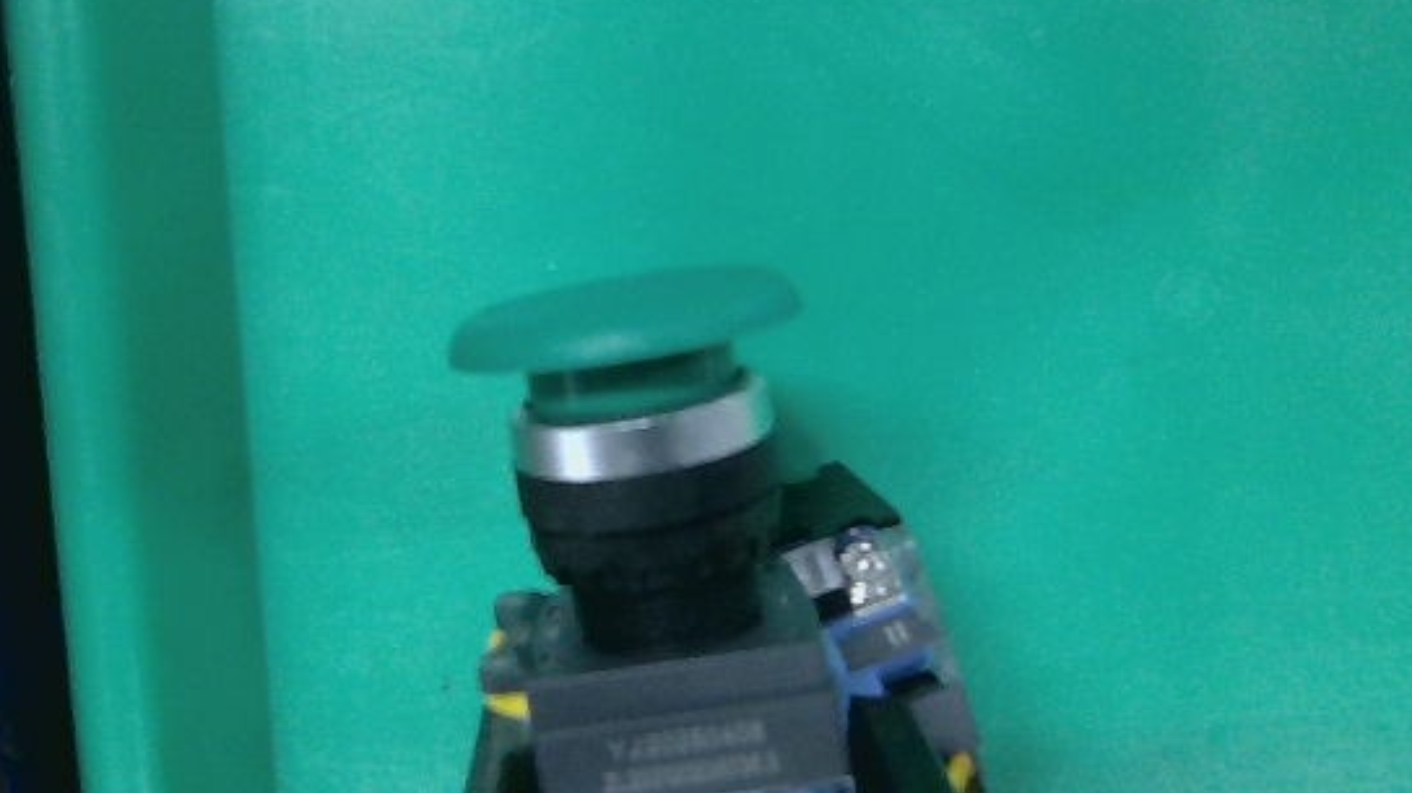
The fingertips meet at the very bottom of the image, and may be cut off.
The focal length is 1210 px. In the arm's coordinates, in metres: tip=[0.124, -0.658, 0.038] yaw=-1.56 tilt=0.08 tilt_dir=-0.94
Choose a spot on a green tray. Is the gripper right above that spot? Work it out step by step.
Green tray: pixel (1002, 24)
Where the gripper would land: (694, 770)
Error right in the picture ≈ 0.053 m
Error up in the picture ≈ 0.102 m
Picture right, in the arm's axes = (cos(yaw), sin(yaw)) = (cos(-1.56), sin(-1.56)) = (0.011, -1.000)
Picture up, in the arm's axes = (-sin(yaw), cos(yaw)) = (1.000, 0.011)
Move = error right × picture right + error up × picture up = 0.053 × (0.011, -1.000) + 0.102 × (1.000, 0.011) = (0.103, -0.052) m
Goal = tip + move = (0.124, -0.658) + (0.103, -0.052) = (0.227, -0.710) m
Distance to move = √(0.103² + (-0.052)²) = 0.115 m
Lined up (within 0.02 m)? 0.115 ≥ 0.02, so no
